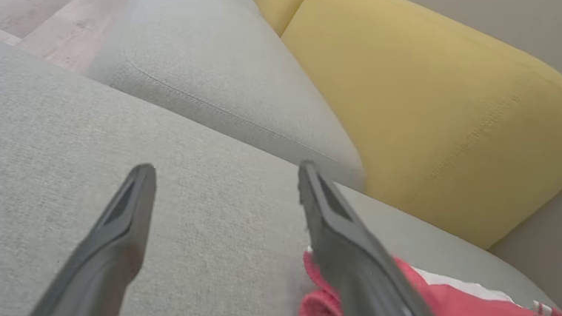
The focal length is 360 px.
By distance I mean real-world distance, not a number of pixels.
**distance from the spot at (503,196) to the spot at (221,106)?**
approximately 579 mm

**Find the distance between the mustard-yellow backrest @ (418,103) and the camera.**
approximately 799 mm

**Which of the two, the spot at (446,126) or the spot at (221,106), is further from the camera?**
the spot at (446,126)

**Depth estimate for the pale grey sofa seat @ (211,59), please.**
approximately 658 mm

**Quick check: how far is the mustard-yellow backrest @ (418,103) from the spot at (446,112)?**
approximately 75 mm

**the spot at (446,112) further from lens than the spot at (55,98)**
yes

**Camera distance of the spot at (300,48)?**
approximately 1405 mm

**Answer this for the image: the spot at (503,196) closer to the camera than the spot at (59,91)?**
no

